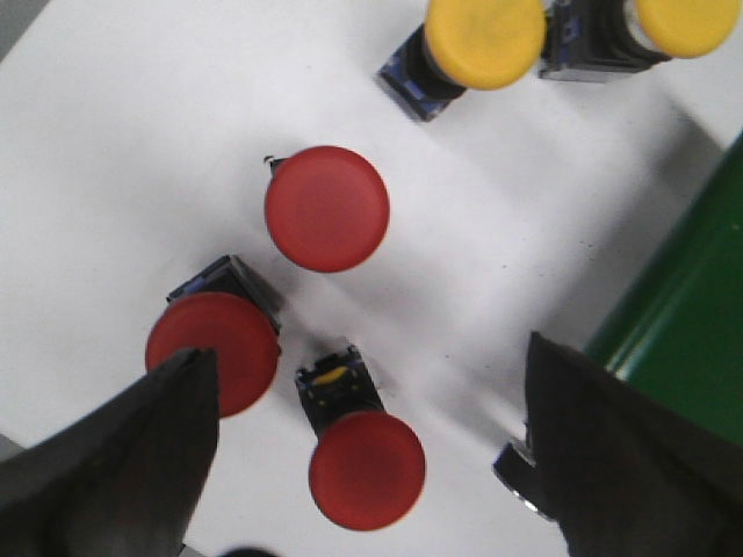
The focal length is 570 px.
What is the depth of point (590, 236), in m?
0.269
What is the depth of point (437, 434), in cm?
26.7
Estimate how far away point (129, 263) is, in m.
0.235
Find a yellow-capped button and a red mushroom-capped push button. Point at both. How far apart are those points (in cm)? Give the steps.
Yellow-capped button: pixel (483, 43), depth ≈ 17.4 cm
Red mushroom-capped push button: pixel (221, 322), depth ≈ 17.0 cm
Difference across the image ≈ 11.6 cm
Depth difference = 17.4 - 17.0 = 0.4 cm
Distance = √(difference across the image² + depth difference²) = √(11.6² + 0.4²) = 11.6 cm
